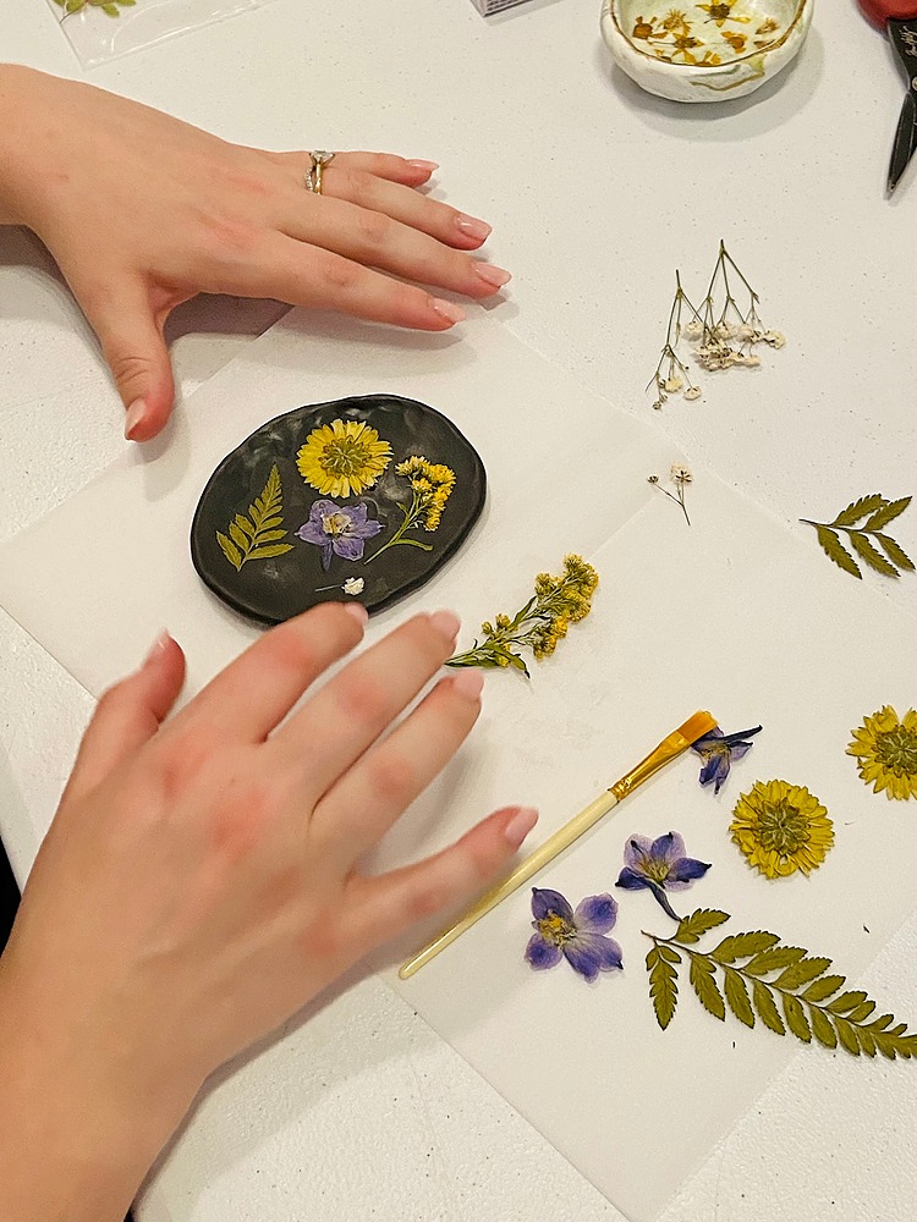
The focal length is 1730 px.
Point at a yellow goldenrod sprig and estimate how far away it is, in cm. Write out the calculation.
Location: (536, 620)
Opposite edges: (446, 665), (596, 572)
Span in the image = √((596 - 446)² + (665 - 572)²) = 176 px
Physical span ≈ 7.1 cm
Distance = focal length · physical span / span in the image = 1730 · 7.1 / 176 = 69.8 cm
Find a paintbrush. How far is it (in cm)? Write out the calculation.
Location: (565, 835)
Opposite edges: (401, 976), (709, 715)
Span in the image = √((709 - 401)² + (976 - 715)²) = 404 px
Physical span ≈ 15.4 cm
Distance = focal length · physical span / span in the image = 1730 · 15.4 / 404 = 65.9 cm
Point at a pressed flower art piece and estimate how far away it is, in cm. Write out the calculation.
Location: (338, 507)
Opposite edges: (193, 559), (477, 456)
Span in the image = √((477 - 193)² + (559 - 456)²) = 302 px
Physical span ≈ 12.5 cm
Distance = focal length · physical span / span in the image = 1730 · 12.5 / 302 = 71.6 cm
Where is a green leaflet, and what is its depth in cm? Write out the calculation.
Location: (257, 527)
Opposite edges: (235, 568), (279, 472)
Span in the image = √((279 - 235)² + (568 - 472)²) = 106 px
Physical span ≈ 4.4 cm
Distance = focal length · physical span / span in the image = 1730 · 4.4 / 106 = 71.8 cm
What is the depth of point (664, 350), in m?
0.77
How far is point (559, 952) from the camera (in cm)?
63.8
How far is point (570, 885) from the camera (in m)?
0.65
